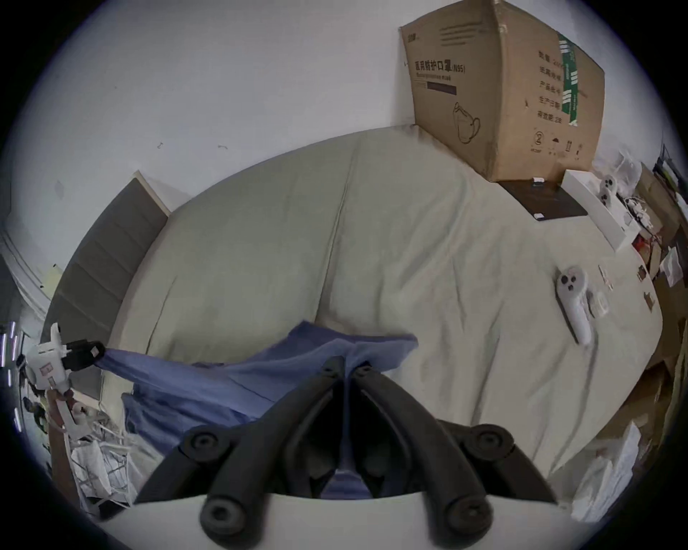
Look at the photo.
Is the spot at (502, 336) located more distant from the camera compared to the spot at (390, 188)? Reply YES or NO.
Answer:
NO
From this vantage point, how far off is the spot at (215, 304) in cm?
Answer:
37.1
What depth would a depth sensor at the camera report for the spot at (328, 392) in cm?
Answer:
7.6
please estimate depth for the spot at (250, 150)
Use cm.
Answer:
81.3
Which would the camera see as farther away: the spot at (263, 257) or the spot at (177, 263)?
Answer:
spot at (177, 263)
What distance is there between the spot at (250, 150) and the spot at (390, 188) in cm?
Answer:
78.7
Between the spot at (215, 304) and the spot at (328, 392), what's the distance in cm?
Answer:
39.4
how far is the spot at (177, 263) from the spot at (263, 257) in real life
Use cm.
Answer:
39.2
